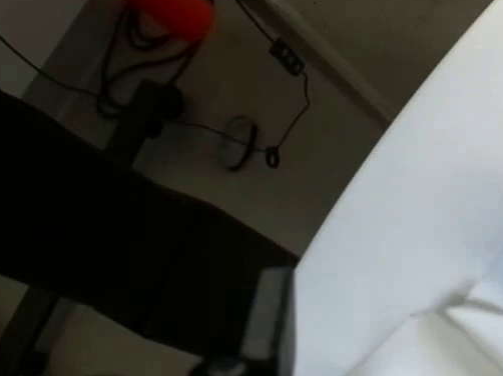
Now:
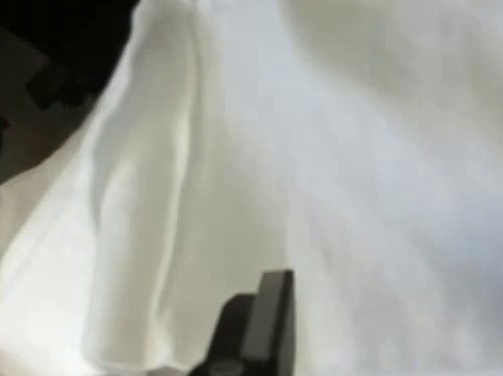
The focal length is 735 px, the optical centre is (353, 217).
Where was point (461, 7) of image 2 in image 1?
out of view
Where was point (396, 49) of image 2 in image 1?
out of view
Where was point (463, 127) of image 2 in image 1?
out of view
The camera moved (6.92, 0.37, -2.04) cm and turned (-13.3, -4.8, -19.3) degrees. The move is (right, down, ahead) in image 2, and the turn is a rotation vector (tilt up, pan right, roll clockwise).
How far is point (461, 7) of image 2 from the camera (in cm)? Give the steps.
Same point in image 1: out of view, so can't triangulate
Depth ~ 22.4 cm
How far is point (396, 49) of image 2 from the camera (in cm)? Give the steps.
Same point in image 1: out of view, so can't triangulate
Depth ~ 23.1 cm
